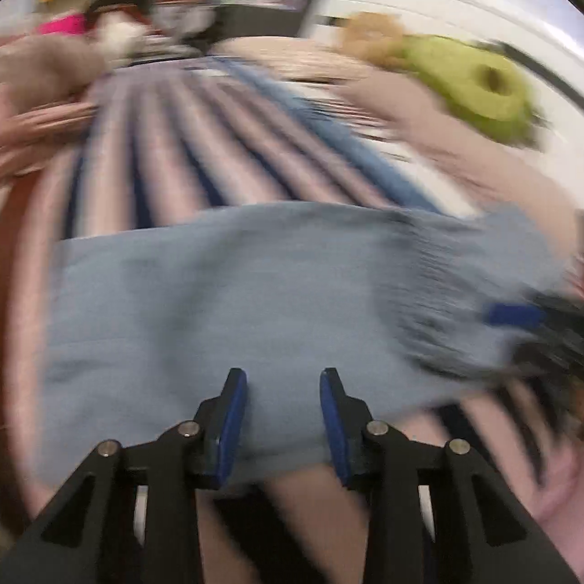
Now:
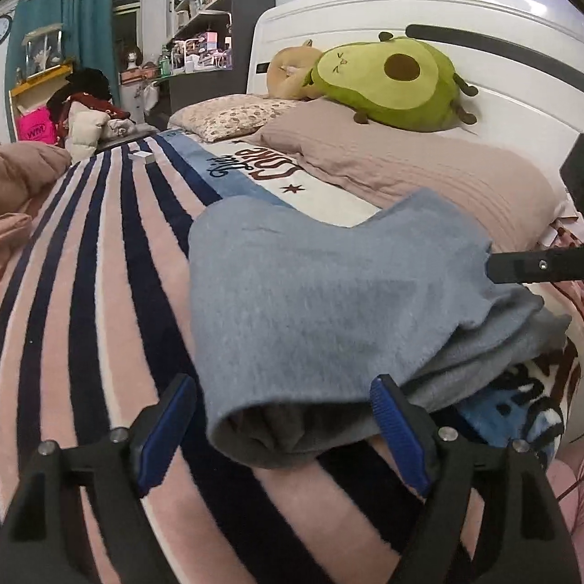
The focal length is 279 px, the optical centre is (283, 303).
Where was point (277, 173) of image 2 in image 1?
[378, 136]
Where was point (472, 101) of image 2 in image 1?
[533, 129]
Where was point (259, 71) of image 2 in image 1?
[326, 22]
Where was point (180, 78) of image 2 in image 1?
[243, 8]
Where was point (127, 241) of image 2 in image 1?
[253, 162]
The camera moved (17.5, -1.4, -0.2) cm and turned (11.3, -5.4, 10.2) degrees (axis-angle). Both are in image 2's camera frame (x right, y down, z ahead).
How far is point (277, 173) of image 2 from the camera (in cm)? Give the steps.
Match in image 1: (378, 136)
Lens distortion: too large to triangulate
Estimated depth ≈ 46.3 cm
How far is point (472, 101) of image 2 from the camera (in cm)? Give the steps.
Match in image 1: (533, 129)
Lens distortion: too large to triangulate
Estimated depth ≈ 42.1 cm
